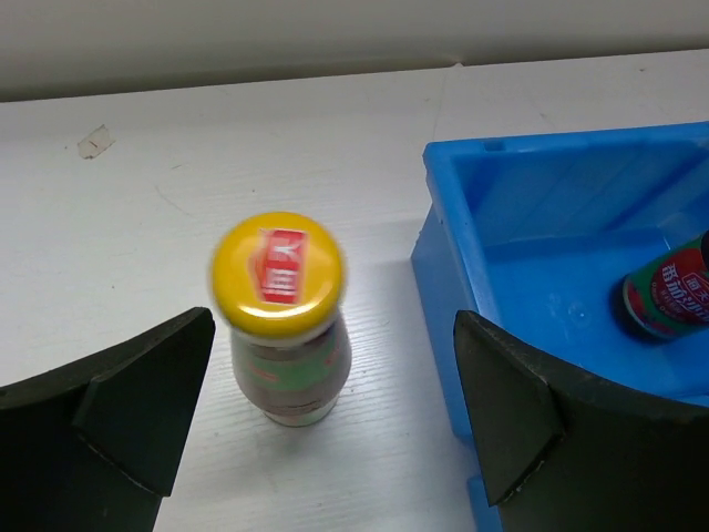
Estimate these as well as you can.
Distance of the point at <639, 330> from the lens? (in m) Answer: About 0.309 metres from the camera.
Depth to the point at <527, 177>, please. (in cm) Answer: The point at <527, 177> sits about 25.0 centimetres away.
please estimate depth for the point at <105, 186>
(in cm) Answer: I'd estimate 32.6 centimetres.
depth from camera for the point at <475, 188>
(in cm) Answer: Estimated at 25.0 centimetres.
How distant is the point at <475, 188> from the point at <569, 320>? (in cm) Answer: Estimated: 13.2 centimetres.
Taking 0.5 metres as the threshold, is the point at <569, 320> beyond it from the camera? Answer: nope
